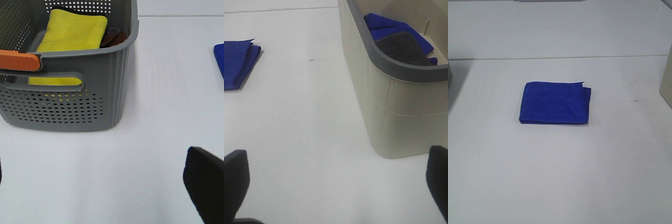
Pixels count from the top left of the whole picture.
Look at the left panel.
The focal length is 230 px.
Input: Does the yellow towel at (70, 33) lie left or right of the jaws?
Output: left
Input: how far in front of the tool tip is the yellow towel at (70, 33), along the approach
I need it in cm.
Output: 43.5
